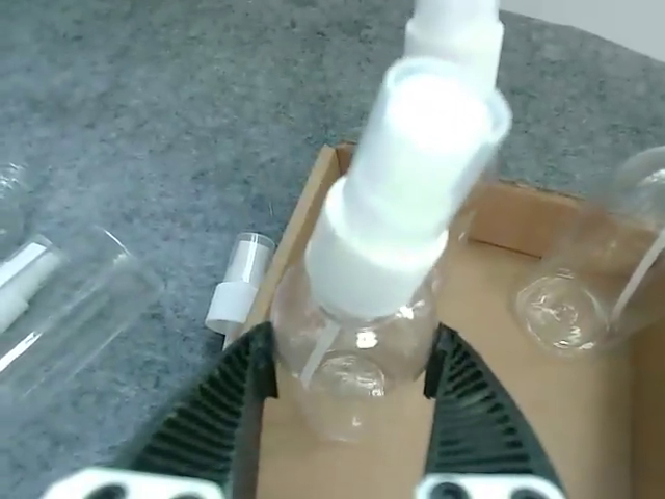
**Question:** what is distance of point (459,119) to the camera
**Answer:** about 6.2 cm

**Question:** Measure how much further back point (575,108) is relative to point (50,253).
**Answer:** about 5.8 cm

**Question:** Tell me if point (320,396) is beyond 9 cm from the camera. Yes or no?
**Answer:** yes

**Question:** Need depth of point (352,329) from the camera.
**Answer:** about 9.9 cm

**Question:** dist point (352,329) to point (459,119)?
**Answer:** about 5.2 cm

